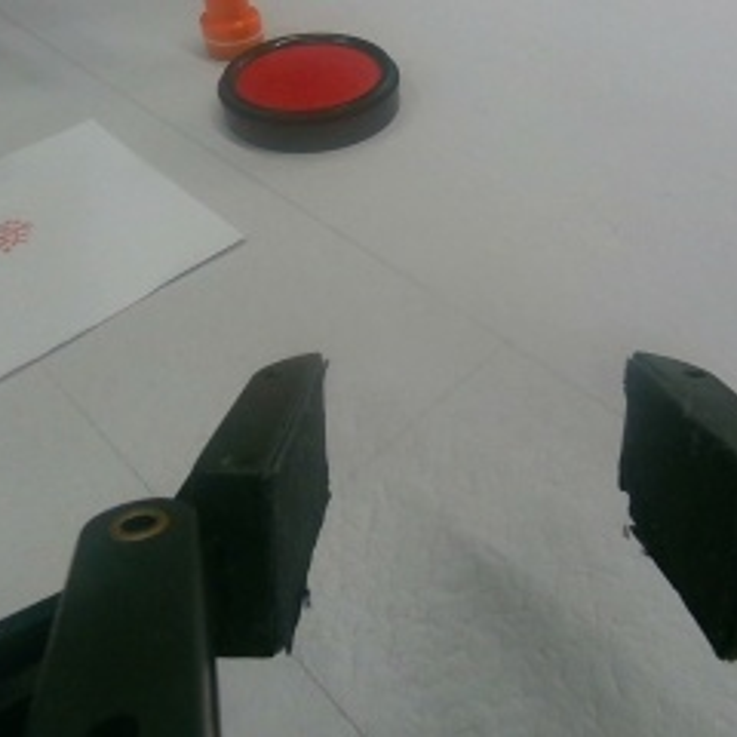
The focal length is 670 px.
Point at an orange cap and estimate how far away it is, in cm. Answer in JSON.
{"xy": [228, 41], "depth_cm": 28.4}
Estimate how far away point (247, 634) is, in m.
0.07
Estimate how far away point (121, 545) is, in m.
0.06
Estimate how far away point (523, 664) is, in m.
0.13
